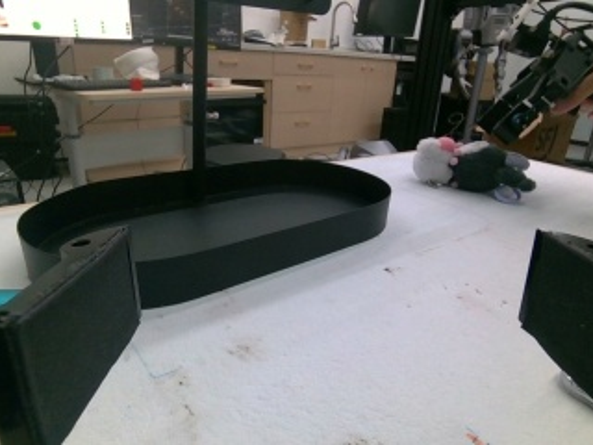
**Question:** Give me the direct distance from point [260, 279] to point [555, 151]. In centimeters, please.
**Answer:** 261.8 centimeters

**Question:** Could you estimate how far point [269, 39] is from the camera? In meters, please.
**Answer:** 2.920 meters

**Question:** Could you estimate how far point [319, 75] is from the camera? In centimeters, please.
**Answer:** 307.2 centimeters

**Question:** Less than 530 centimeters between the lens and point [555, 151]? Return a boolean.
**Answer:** True

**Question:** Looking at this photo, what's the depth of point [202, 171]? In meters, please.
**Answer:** 0.367 meters

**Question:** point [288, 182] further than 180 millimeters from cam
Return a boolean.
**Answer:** True

